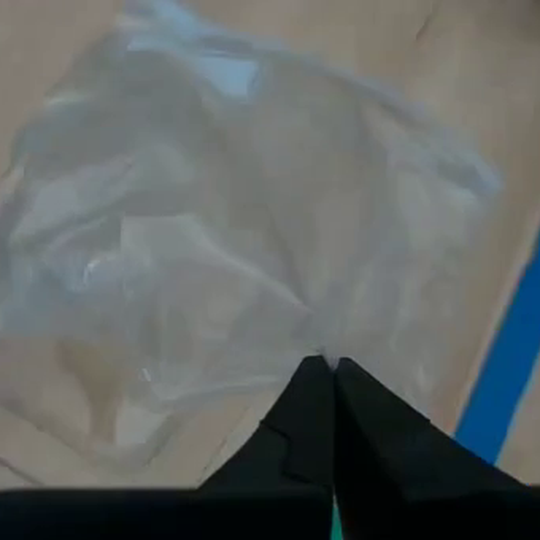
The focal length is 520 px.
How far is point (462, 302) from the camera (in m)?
0.436
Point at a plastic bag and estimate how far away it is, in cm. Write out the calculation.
Location: (237, 223)
Endpoints: (16, 147), (448, 323)
Span in the image = sqrt((448 - 16)^2 + (323 - 147)^2) = 466 px
True span ≈ 34.8 cm
Depth = focal length * true span / span in the image = 520 * 34.8 / 466 = 38.8 cm
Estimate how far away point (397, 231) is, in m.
0.417
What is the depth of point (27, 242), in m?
0.331
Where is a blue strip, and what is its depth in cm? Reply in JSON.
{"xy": [509, 366], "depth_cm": 44.7}
